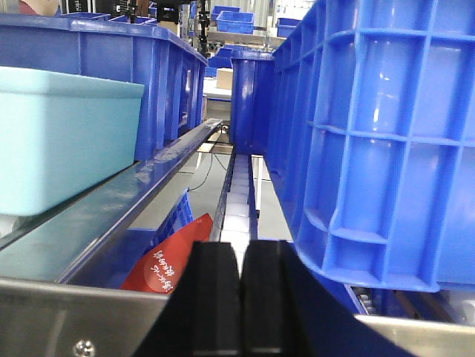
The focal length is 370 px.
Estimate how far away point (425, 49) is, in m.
0.17
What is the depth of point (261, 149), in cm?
69.8
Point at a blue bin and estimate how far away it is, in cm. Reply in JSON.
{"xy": [109, 50], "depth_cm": 45.1}
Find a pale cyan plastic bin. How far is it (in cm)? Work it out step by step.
Position in the image: (68, 133)
Opposite edges: (61, 202), (72, 75)
Size in the image = √((72 − 61)² + (202 − 75)²) = 127 px
Physical size ≈ 9.7 cm
Distance from the camera = focal length × physical size / size in the image = 370 × 9.7 / 127 = 28.3 cm
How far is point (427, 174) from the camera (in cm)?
18.9
